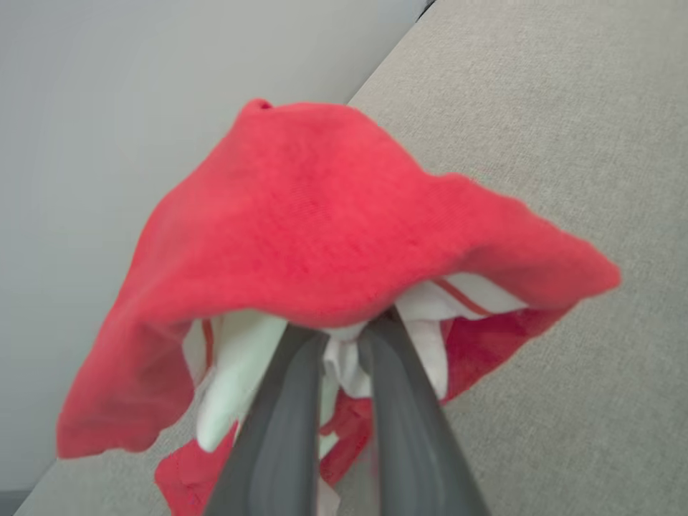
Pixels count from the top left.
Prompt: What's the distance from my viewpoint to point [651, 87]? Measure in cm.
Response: about 30.6 centimeters

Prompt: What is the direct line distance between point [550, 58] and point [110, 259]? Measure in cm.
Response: about 58.2 centimeters

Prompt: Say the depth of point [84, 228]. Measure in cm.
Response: about 41.7 centimeters

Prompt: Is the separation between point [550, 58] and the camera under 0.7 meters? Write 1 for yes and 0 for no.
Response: 1

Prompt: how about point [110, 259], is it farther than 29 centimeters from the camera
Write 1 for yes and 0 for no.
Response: 1

